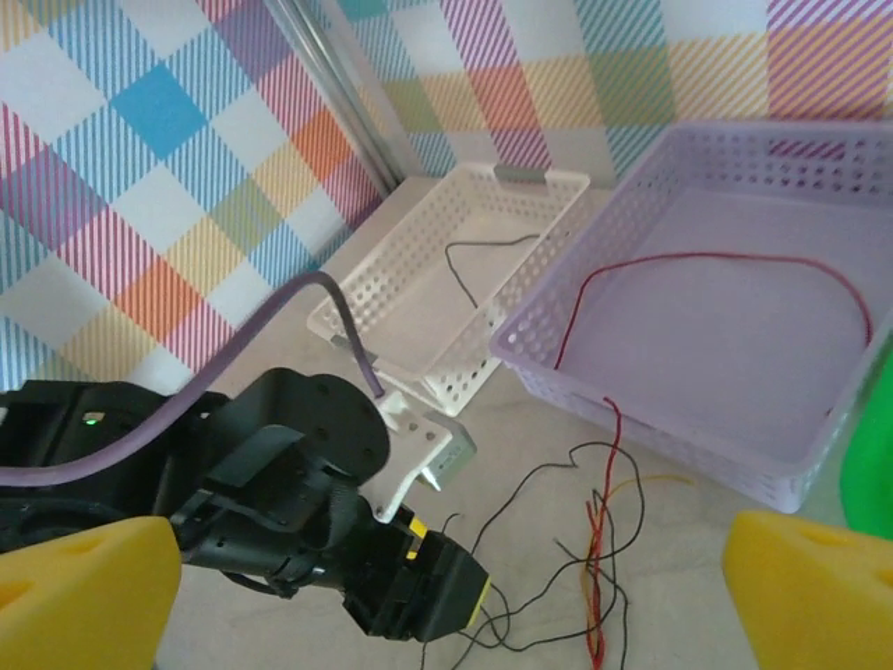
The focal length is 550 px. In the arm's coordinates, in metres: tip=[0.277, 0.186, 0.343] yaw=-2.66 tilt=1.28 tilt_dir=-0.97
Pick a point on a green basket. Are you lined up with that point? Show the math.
Green basket: at (867, 475)
Where the gripper would land if lowered vertically: below the image
Offset right in the image ≈ 0.142 m
Offset up in the image ≈ 0.109 m
Image right, in the arm's axes = (cos(yaw), sin(yaw)) = (cos(-2.66), sin(-2.66)) = (-0.886, -0.463)
Image up, in the arm's axes = (-sin(yaw), cos(yaw)) = (0.463, -0.886)
Move = offset right × image right + offset up × image up = 0.142 × (-0.886, -0.463) + 0.109 × (0.463, -0.886) = (-0.075, -0.162) m
New position = tip + move = (0.277, 0.186) + (-0.075, -0.162) = (0.202, 0.024) m
Length of the move = √((-0.075)² + (-0.162)²) = 0.179 m
Lined up (within 0.02 m)? 0.179 ≥ 0.02, so no
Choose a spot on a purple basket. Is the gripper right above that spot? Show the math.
Purple basket: at (733, 363)
Where the gripper would land if lowered vertically: below the image
Offset right in the image ≈ 0.130 m
Offset up in the image ≈ 0.268 m
Image right, in the arm's axes = (cos(yaw), sin(yaw)) = (cos(-2.66), sin(-2.66)) = (-0.886, -0.463)
Image up, in the arm's axes = (-sin(yaw), cos(yaw)) = (0.463, -0.886)
Move = offset right × image right + offset up × image up = 0.130 × (-0.886, -0.463) + 0.268 × (0.463, -0.886) = (0.009, -0.298) m
New position = tip + move = (0.277, 0.186) + (0.009, -0.298) = (0.286, -0.112) m
Length of the move = √(0.009² + (-0.298)²) = 0.298 m
Lined up (within 0.02 m)? 0.298 ≥ 0.02, so no
